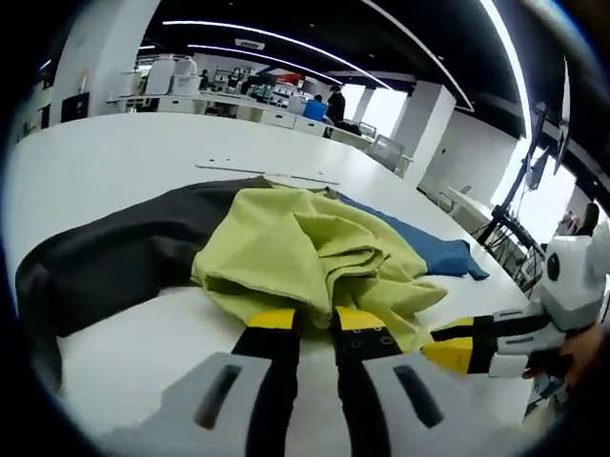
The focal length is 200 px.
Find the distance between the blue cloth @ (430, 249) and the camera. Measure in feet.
Approximately 1.0 feet.
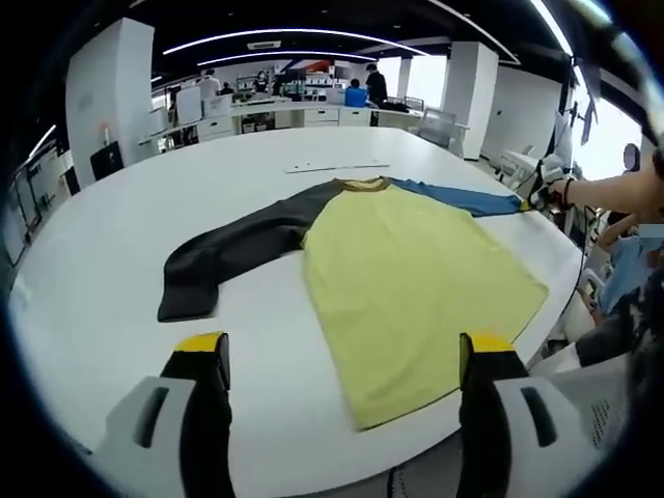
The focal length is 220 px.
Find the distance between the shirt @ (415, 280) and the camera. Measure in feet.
Approximately 0.9 feet.
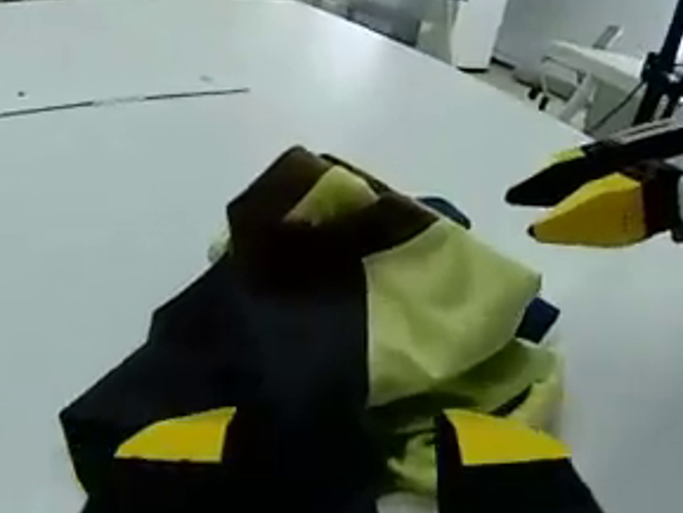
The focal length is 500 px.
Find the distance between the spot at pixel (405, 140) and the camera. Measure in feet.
Approximately 1.5 feet.
